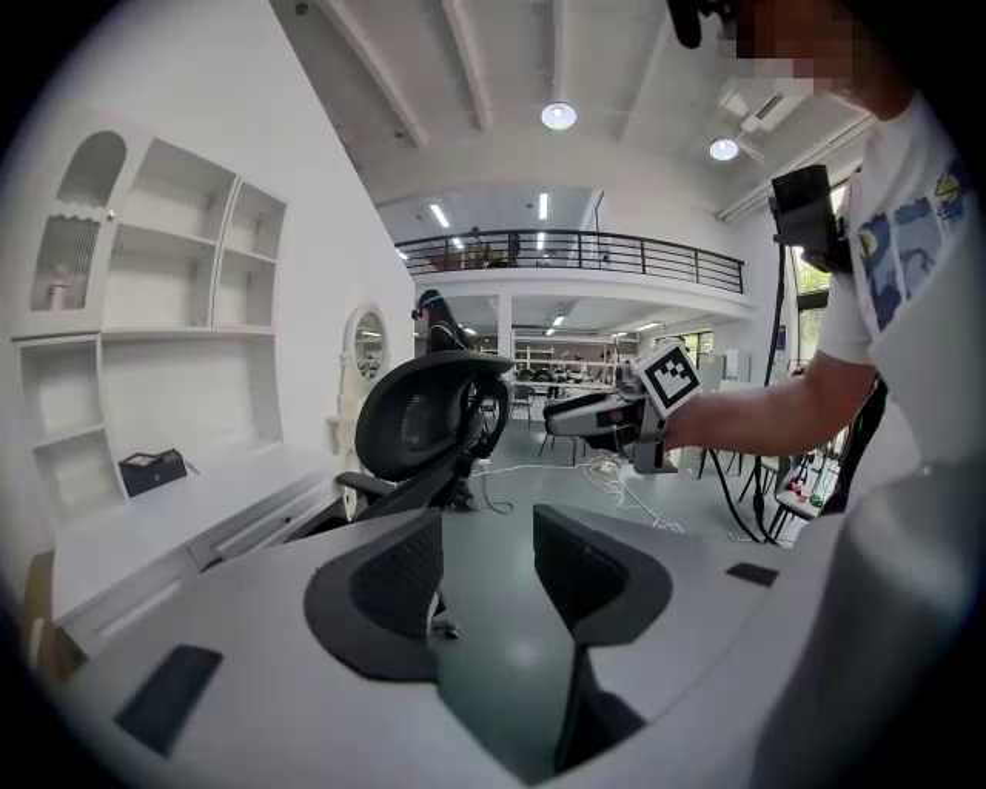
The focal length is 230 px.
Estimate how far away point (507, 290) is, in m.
4.045
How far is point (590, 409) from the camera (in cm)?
26.2
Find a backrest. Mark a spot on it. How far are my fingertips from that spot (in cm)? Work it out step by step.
Where the fingertips would meet: pixel (505, 498), depth ≈ 11.0 cm
Backrest: pixel (412, 415), depth ≈ 26.8 cm
Ahead = object depth − fingertip depth = 26.8 − 11.0 = 15.8 cm
Right of the fingertips ≈ -10.1 cm
Down from the fingertips ≈ -2.6 cm
Straight-line distance = √(ahead² + right² + down²) = √(15.8² + (-10.1)² + (-2.6)²) = 18.9 cm
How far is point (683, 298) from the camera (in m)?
3.451
